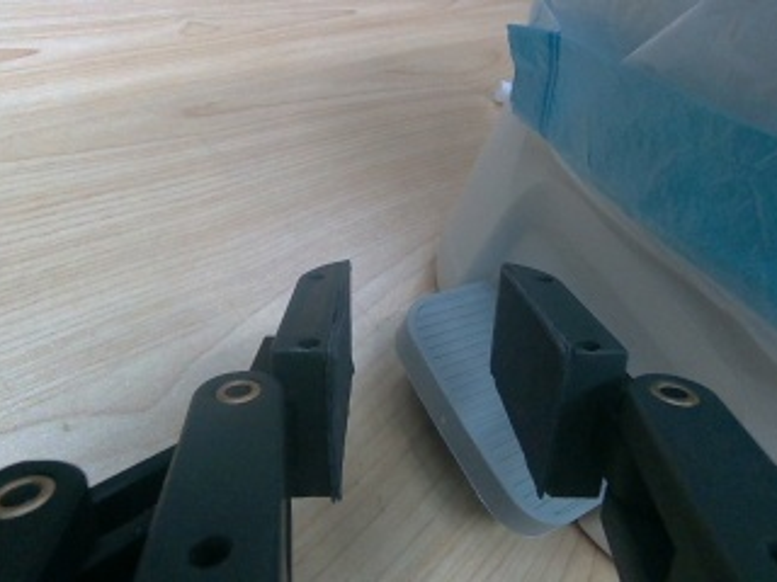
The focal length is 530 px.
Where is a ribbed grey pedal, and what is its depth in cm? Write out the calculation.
Location: (457, 369)
Endpoints: (432, 295), (550, 529)
Span in the image = √((550 − 432)² + (529 − 295)²) = 262 px
Physical span ≈ 6.5 cm
Depth = focal length × physical span / span in the image = 530 × 6.5 / 262 = 13.1 cm
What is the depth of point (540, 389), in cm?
8.3
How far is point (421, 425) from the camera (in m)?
0.160
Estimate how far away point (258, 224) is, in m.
0.189
